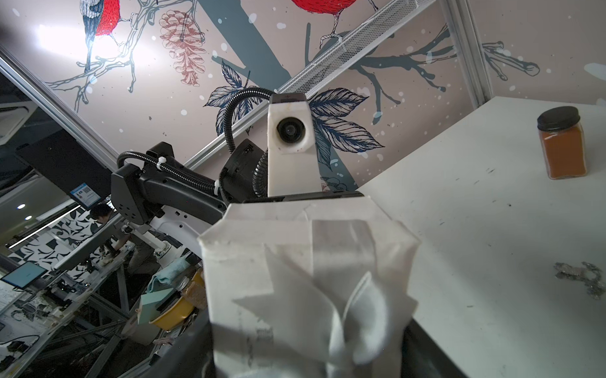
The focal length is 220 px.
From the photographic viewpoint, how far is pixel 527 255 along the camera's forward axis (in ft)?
1.06

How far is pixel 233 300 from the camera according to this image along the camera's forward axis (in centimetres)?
7.3

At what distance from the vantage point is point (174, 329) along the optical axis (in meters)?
0.76

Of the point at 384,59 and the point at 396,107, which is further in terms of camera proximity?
the point at 396,107

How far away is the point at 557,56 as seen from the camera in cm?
45.8

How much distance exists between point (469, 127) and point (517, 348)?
20.33 inches

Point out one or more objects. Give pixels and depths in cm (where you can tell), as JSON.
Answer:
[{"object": "cube", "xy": [300, 279]}, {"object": "orange jar", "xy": [562, 143], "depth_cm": 33.3}, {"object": "necklace", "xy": [578, 278]}]

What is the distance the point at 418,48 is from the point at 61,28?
3.112 feet

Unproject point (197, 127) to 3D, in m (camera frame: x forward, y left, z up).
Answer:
(0.674, 0.320, 0.174)

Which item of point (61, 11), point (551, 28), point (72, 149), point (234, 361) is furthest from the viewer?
point (72, 149)

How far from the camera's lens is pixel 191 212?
0.33 metres

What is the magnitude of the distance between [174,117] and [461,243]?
773 mm

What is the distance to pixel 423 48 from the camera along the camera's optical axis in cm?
63.2

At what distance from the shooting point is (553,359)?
0.798ft

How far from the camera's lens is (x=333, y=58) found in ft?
1.93

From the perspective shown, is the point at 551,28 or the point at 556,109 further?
the point at 551,28

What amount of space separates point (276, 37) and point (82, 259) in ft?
3.13

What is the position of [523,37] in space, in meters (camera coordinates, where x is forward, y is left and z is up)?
(0.498, -0.510, 0.329)
